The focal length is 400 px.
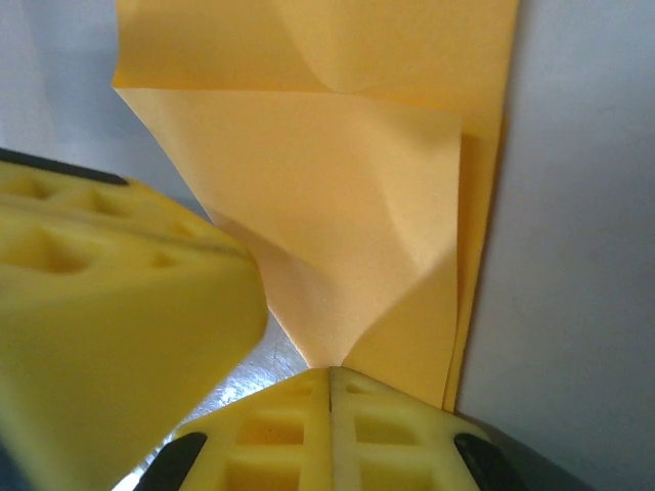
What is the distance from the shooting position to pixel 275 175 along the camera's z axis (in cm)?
8.1

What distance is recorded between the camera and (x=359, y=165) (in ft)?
0.222

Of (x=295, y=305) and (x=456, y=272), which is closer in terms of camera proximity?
(x=456, y=272)

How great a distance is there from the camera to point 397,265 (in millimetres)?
68

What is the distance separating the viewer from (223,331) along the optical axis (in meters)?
0.064

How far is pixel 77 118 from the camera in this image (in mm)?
155

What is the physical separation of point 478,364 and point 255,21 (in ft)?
0.238

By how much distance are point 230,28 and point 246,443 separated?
0.254ft

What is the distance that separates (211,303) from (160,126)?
0.211 feet

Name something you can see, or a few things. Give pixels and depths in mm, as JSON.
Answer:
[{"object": "sheet", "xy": [338, 205], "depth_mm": 73}]

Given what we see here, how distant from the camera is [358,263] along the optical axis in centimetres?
7.4

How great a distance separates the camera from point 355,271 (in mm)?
76

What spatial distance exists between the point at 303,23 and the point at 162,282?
0.048 m

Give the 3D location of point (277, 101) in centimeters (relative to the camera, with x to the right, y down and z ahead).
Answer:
(-0.9, -2.7, 7.6)

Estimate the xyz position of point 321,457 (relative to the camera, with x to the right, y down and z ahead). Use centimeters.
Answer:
(-0.1, 3.1, 5.8)

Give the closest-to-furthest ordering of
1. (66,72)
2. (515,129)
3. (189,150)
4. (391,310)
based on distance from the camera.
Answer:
(515,129) < (391,310) < (189,150) < (66,72)

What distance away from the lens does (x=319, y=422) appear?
0.219 feet

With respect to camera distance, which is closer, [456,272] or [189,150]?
[456,272]
